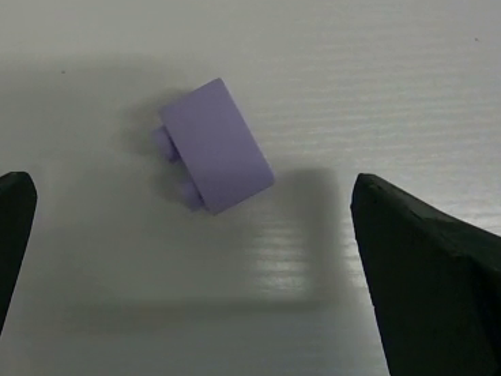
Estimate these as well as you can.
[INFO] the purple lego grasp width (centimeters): 1.9
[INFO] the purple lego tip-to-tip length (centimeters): 3.0
